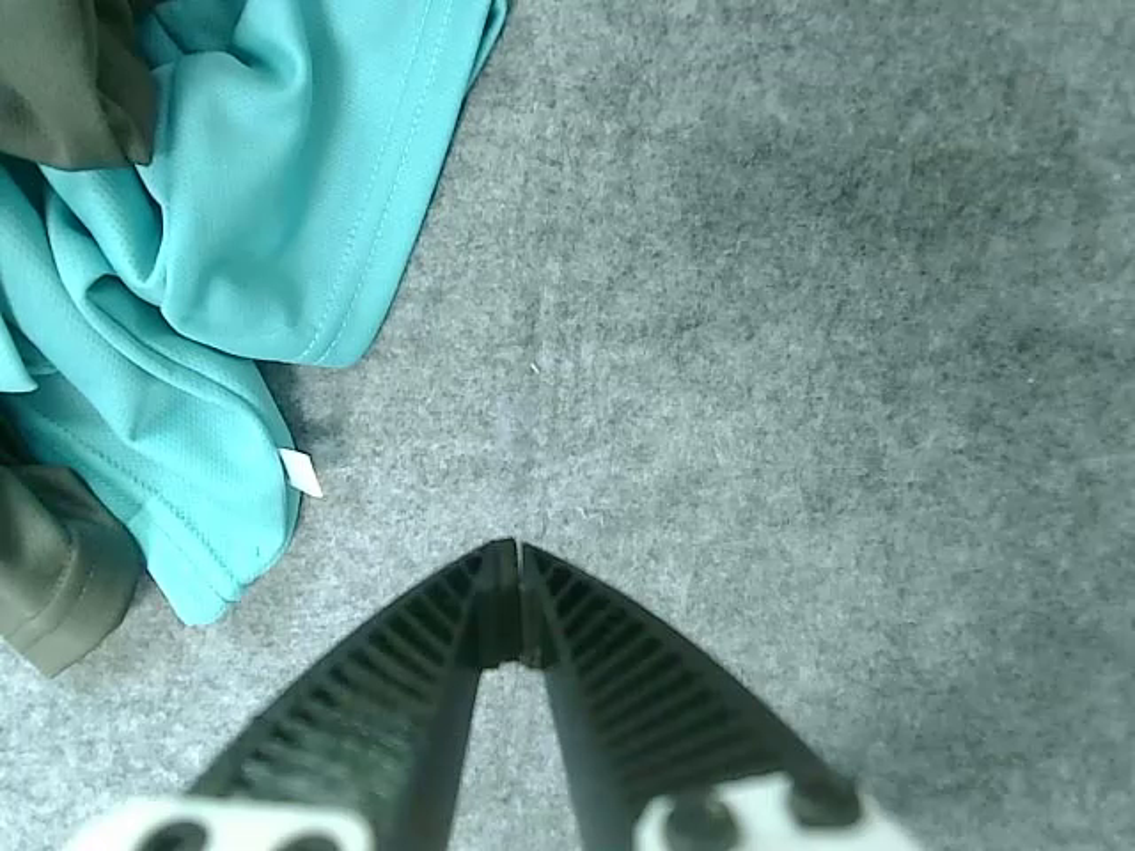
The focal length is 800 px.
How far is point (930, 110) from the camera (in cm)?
20.5
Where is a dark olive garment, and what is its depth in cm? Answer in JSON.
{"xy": [52, 70], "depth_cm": 15.5}
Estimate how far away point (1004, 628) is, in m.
0.235
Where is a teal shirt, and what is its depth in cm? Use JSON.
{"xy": [211, 229], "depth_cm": 18.7}
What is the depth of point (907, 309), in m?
0.217
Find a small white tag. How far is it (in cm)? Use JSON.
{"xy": [298, 472], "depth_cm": 22.5}
